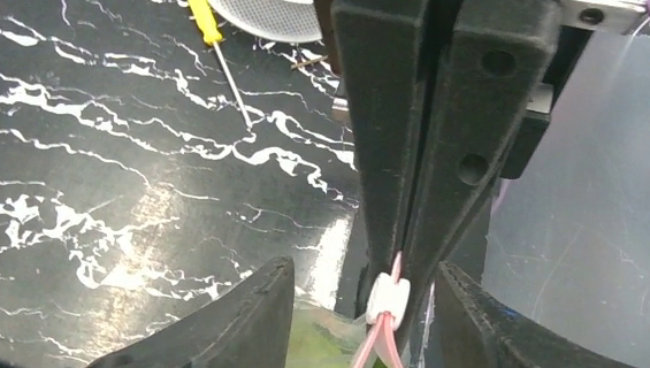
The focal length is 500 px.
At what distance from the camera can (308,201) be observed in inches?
19.29

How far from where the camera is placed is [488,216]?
536 mm

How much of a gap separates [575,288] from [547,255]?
0.163ft

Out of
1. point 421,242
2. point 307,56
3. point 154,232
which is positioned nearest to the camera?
point 421,242

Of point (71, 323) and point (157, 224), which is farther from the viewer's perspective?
point (157, 224)

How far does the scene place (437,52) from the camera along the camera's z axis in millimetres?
125

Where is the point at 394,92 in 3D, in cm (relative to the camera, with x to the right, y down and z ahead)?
(1.8, -2.3, 12.7)

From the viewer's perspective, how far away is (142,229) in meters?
0.442

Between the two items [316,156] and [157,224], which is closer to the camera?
[157,224]

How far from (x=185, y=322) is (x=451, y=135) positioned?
7.8 centimetres

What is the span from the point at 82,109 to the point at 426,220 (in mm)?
412

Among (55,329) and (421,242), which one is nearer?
(421,242)

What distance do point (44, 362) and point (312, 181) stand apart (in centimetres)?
26.8

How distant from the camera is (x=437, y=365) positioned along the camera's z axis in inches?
18.19

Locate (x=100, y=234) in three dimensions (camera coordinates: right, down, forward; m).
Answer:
(-0.187, 0.043, 0.433)

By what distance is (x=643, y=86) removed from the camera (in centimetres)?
68.1

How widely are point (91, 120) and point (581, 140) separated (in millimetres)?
556

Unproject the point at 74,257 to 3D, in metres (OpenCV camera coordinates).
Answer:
(-0.204, 0.060, 0.421)

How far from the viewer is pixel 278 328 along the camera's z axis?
124 millimetres

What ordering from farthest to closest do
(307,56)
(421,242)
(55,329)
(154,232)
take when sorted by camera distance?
(307,56), (154,232), (55,329), (421,242)

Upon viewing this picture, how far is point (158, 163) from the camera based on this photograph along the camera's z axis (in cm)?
46.6

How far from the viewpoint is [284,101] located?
52.2 cm

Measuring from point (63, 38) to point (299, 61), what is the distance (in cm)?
22.2
